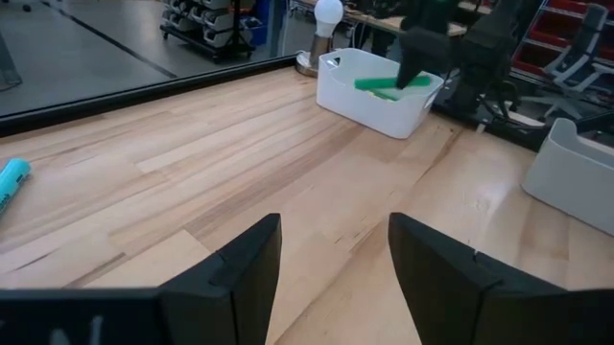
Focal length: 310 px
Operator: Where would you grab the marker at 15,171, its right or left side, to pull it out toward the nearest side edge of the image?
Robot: left
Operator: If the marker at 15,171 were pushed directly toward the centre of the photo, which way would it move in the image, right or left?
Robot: right
